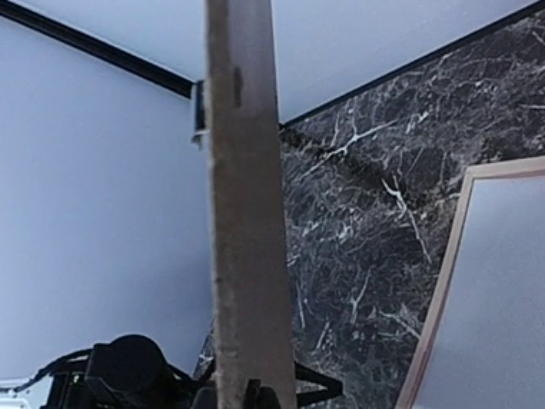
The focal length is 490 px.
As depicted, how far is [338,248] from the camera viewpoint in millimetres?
678

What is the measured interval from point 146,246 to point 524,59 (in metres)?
0.798

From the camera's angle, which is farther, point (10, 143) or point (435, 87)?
point (10, 143)

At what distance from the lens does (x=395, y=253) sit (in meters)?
0.559

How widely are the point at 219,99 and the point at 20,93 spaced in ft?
3.342

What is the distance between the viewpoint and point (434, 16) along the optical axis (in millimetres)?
575

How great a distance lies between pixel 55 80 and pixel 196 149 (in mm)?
347

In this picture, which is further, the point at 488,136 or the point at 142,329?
the point at 142,329

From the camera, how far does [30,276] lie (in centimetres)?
90.1

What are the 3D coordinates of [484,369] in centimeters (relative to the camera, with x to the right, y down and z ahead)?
(18.3, 14.4, 38.2)

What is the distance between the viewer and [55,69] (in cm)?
94.9

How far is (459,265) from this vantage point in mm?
454

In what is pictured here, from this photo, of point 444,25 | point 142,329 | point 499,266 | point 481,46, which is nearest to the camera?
point 499,266

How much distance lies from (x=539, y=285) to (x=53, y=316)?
2.872 ft

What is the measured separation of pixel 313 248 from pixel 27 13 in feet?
2.548

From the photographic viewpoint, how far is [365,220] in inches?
25.26

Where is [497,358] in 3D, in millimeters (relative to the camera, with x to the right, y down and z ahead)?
(190, 132, 375)

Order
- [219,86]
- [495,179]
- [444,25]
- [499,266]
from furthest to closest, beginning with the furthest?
[444,25] → [495,179] → [499,266] → [219,86]

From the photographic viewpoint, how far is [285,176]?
3.095 ft

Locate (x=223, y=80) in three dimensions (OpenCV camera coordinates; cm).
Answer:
(-0.7, -1.7, 6.5)

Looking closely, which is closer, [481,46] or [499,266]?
[499,266]

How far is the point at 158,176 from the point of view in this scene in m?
1.027

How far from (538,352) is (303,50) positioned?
585 millimetres
